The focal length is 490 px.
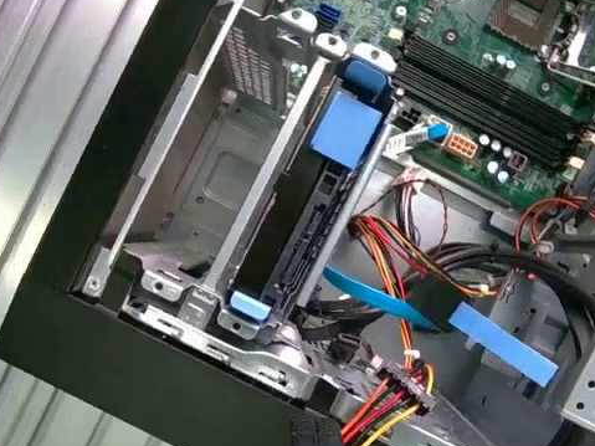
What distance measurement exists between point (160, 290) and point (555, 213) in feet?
0.918

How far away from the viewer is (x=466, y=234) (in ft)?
1.174

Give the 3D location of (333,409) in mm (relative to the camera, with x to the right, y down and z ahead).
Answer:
(14, 74, 191)

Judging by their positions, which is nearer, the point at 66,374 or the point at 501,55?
the point at 66,374

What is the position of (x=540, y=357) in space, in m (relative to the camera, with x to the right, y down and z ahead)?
(0.073, 0.040, 0.147)

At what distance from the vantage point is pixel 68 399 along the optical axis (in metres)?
0.352

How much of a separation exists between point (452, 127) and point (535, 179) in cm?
7.0

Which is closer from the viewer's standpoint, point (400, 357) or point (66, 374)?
point (66, 374)

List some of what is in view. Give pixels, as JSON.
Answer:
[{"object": "flat blue data cable", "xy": [383, 301]}]

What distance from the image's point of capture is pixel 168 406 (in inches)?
7.22

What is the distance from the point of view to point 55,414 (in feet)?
1.152

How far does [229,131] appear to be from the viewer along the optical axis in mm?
357

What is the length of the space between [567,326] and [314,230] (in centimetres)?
19.3

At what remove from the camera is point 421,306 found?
0.508ft

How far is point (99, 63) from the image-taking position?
1.176 ft

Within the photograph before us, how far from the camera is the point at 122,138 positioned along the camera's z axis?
0.184 meters

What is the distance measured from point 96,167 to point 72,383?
8.3 centimetres

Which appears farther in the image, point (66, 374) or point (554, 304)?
point (554, 304)
